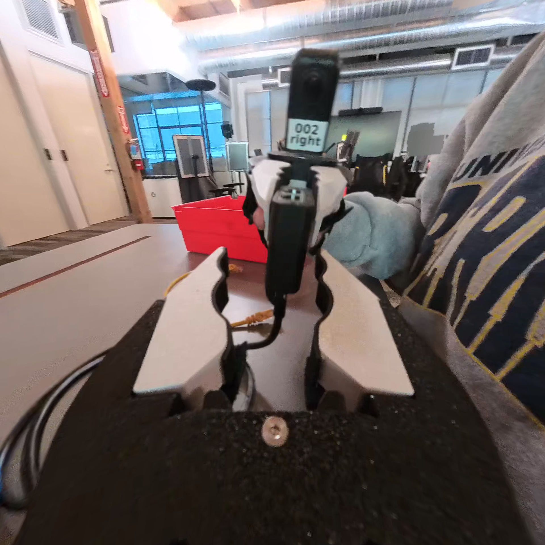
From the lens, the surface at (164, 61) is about 3858 millimeters away.
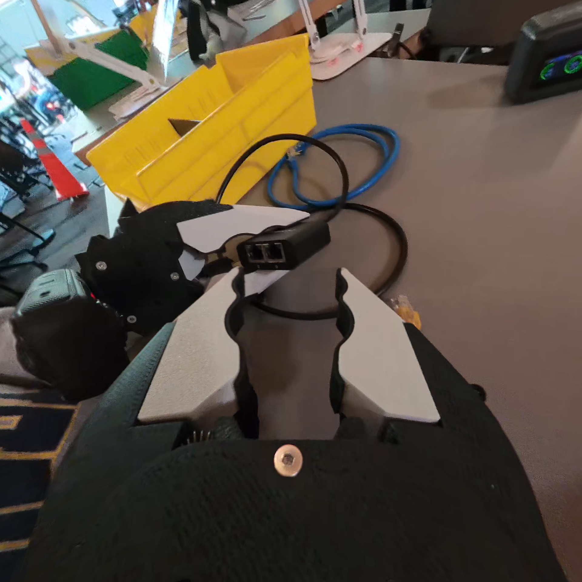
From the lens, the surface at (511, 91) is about 266 millimeters away.
